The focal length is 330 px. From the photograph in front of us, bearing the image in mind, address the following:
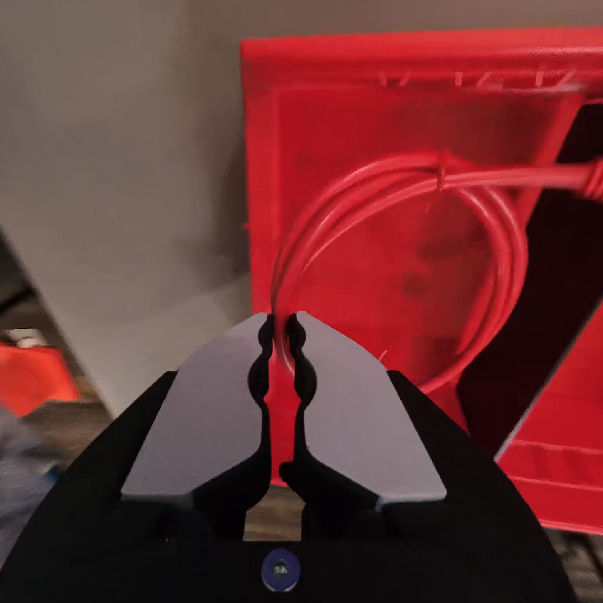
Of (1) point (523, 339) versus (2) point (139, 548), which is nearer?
(2) point (139, 548)

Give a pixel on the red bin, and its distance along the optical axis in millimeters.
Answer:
(597, 478), 212 millimeters

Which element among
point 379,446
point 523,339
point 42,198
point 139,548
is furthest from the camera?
point 42,198

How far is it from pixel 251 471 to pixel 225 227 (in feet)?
0.619

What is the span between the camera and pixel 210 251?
0.240 m

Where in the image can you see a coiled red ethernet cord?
(403, 267)

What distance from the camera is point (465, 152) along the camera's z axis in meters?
0.192

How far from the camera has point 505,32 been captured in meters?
0.094

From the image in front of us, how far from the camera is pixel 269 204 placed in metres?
0.167

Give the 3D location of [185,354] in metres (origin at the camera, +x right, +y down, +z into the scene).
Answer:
(-0.106, 0.050, 0.293)

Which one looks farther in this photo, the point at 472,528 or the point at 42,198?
the point at 42,198

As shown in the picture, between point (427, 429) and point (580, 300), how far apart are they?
0.117m

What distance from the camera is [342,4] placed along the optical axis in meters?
0.172

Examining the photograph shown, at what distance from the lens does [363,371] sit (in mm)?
94

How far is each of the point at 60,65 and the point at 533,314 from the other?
287mm

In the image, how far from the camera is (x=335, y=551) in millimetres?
47

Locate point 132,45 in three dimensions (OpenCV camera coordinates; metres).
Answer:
(-0.089, -0.132, 0.186)

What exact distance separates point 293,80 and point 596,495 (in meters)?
0.282

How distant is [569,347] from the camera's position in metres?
0.150
